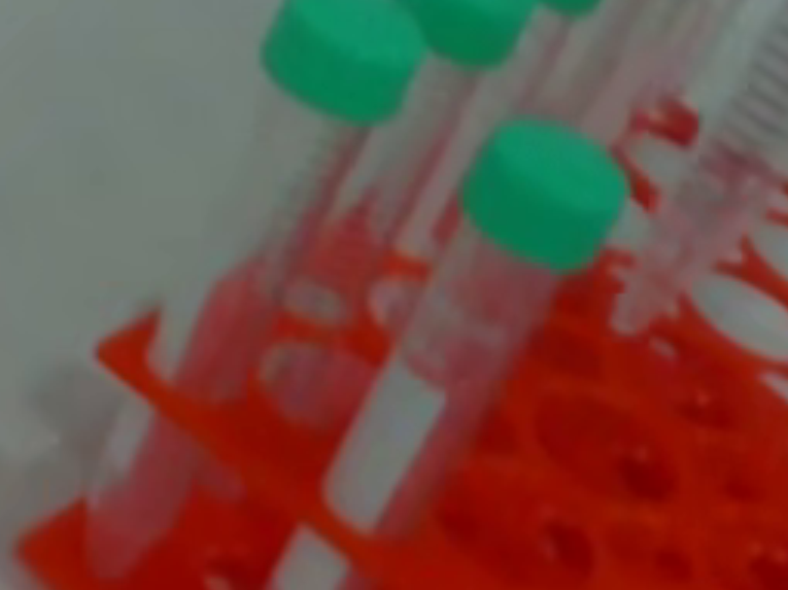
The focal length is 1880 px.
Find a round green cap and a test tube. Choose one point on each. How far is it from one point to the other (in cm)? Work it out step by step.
Round green cap: at (347, 47), depth ≈ 24.5 cm
Test tube: at (545, 193), depth ≈ 23.6 cm
Difference in the image plane ≈ 3.2 cm
Depth difference = 24.5 − 23.6 = 0.9 cm
Straight-line distance = √(difference in the image plane² + depth difference²) = √(3.2² + 0.9²) = 3.3 cm
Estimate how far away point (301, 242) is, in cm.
27.2
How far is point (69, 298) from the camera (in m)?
0.380
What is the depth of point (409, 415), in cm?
26.4
